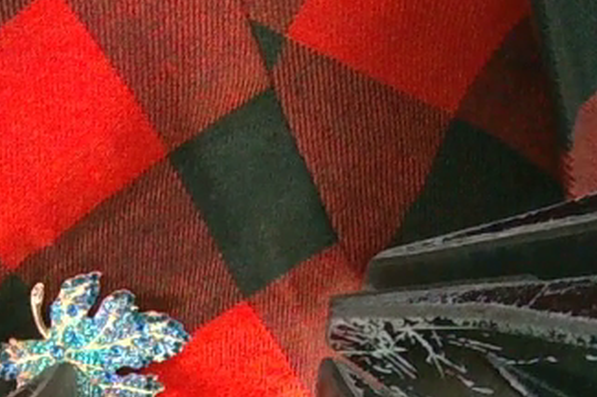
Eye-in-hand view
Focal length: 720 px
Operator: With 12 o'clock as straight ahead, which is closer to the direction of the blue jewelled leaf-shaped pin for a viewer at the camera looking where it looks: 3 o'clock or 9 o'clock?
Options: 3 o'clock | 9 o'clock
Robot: 9 o'clock
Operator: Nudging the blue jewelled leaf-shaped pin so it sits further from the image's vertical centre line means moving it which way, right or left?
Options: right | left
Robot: left
